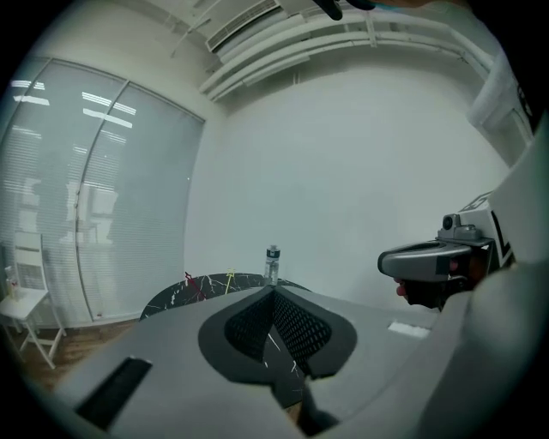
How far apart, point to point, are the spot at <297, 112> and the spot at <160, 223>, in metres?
about 1.751 metres
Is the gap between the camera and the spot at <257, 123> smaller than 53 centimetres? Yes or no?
no
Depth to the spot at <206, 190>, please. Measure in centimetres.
about 149.2 centimetres
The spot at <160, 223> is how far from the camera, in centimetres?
about 109.0 centimetres
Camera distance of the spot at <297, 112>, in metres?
about 1.022 metres
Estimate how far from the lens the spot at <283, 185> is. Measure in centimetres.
about 101.1 centimetres
